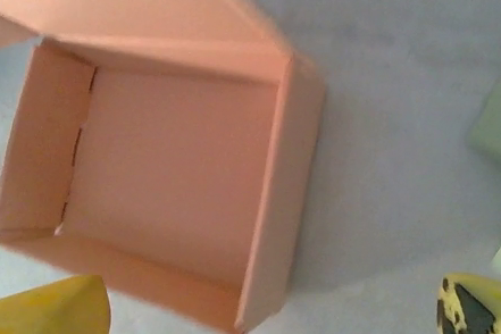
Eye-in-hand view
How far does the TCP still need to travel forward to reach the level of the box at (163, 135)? It's 147 mm.
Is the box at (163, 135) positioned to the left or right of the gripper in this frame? Hmm, left.
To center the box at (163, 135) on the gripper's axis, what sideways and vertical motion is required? You'd move 57 mm to the left and 36 mm down.
